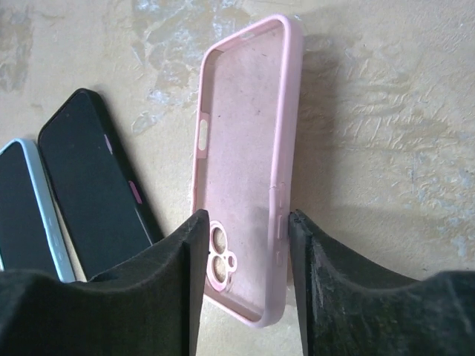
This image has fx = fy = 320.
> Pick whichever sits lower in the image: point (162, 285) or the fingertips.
point (162, 285)
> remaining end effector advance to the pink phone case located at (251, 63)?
0.072 metres
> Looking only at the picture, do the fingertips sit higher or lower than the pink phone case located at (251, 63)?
lower
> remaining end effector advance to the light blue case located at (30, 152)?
0.111 metres
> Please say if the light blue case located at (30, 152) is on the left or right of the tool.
left
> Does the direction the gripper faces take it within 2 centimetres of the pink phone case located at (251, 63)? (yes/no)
no
